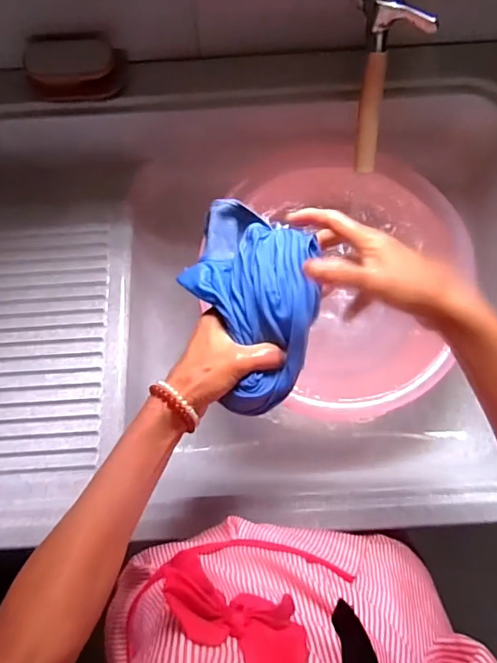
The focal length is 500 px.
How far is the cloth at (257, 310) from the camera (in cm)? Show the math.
Edge pixels: (238, 200), (238, 414)
True span ≈ 17.8 cm
Apparent span = 414 − 200 = 214 px
Distance from the camera = focal length × true span / apparent span = 500 × 17.8 / 214 = 41.6 cm
